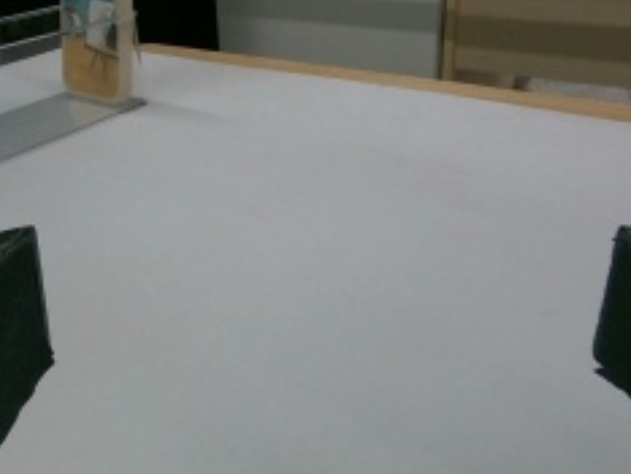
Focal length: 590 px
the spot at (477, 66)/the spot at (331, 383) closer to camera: the spot at (331, 383)
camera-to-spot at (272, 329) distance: 231 millimeters
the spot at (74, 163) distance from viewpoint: 371 millimeters
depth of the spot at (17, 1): 1259 millimeters
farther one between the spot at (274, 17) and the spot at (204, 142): the spot at (274, 17)
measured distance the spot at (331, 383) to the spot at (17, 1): 1384 millimeters
